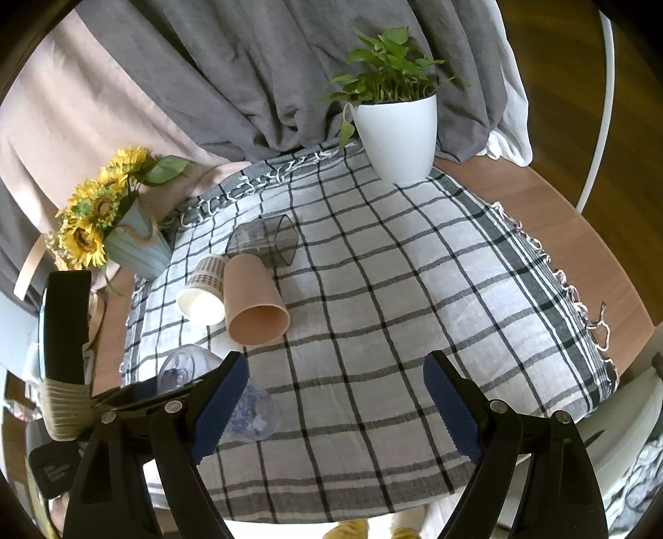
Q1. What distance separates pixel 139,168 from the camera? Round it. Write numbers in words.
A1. Thirty-five centimetres

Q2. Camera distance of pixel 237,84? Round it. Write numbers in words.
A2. Thirty-four centimetres

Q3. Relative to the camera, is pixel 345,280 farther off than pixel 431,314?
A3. Yes

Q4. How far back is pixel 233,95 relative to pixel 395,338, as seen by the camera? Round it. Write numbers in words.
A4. Ten centimetres

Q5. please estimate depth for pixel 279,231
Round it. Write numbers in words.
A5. Forty centimetres

